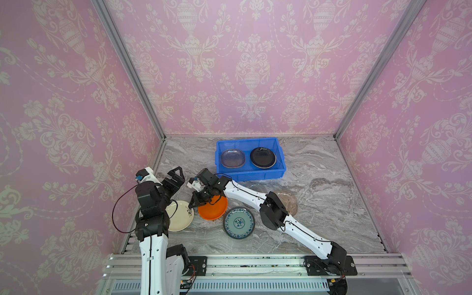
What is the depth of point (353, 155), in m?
1.113
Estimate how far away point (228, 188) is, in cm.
75.5
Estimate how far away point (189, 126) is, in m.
1.218
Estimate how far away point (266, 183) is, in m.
1.009
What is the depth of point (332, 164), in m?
1.088
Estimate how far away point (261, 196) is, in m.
0.692
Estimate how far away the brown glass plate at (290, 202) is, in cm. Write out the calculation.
Edges: (284, 193), (296, 212)
True span ~ 11.1 cm
Apparent span = sqrt((296 - 284)**2 + (212 - 193)**2) = 22 px
Focal length ~ 180 px
Distance from the camera = focal length * true span / apparent span = 180 * 11.1 / 22 = 90.8 cm
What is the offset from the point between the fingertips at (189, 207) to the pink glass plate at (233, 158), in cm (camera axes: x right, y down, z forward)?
21.5, -24.0, 17.9
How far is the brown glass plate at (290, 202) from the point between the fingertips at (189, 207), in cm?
50.9
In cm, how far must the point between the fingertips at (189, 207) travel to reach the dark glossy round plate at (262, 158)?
48.5
